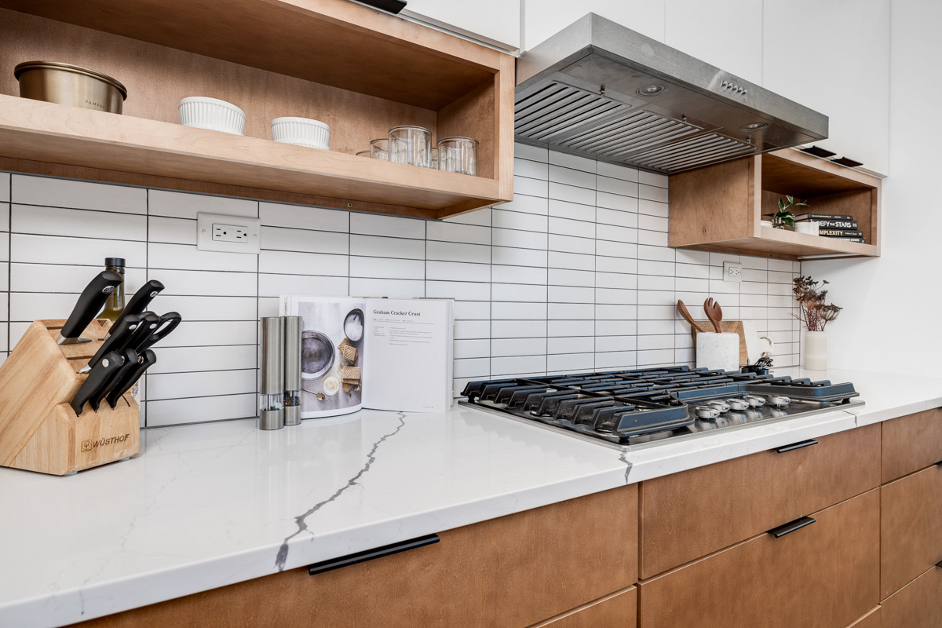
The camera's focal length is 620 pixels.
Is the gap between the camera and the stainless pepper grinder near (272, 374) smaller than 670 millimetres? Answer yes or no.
No
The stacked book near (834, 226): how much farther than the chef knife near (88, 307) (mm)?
Around 1158 millimetres deeper.
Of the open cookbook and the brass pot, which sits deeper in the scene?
The open cookbook, by depth.
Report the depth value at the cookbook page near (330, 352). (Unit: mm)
Around 1210 millimetres.
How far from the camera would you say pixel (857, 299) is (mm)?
Pixel (857, 299) sits about 2196 millimetres away.
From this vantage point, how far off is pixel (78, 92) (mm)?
It's about 866 millimetres away.
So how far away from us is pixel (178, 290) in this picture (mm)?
I'd estimate 1131 millimetres.
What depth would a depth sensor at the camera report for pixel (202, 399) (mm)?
1152 millimetres or so.
